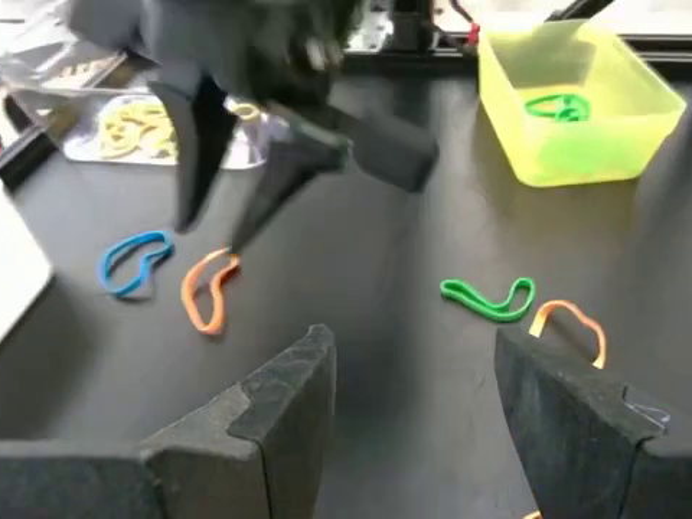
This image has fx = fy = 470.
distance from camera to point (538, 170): 37.8 centimeters
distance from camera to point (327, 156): 22.5 centimeters
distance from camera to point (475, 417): 26.5 centimeters
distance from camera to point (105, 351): 32.6 centimeters
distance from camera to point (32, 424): 29.4 centimeters
